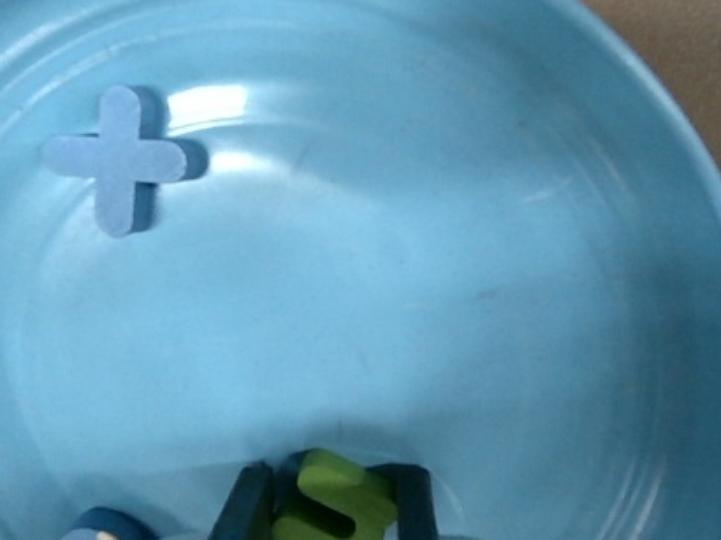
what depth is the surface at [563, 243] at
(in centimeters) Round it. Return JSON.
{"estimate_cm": 14}
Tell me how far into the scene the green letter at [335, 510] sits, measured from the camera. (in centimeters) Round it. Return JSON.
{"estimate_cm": 16}
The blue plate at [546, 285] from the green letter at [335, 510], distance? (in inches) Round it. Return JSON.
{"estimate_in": 3}
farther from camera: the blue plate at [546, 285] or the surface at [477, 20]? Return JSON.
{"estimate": "blue plate at [546, 285]"}
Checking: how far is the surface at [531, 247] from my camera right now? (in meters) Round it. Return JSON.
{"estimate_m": 0.14}
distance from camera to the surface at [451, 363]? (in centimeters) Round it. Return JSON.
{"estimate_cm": 15}
